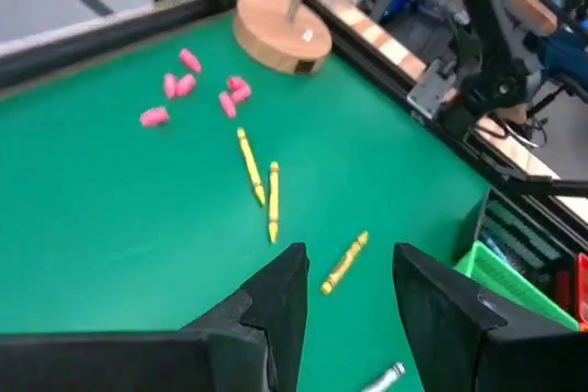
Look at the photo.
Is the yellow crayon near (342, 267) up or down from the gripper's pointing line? In gripper coordinates, the vertical direction toward the yellow crayon near (342, 267) is down.
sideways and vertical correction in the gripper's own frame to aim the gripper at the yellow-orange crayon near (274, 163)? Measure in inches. The gripper should go 2.3 in to the left and 1.6 in down.
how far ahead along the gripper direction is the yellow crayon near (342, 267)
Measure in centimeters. 21.7 cm or so.
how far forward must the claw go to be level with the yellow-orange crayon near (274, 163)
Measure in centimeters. About 28.2 cm.
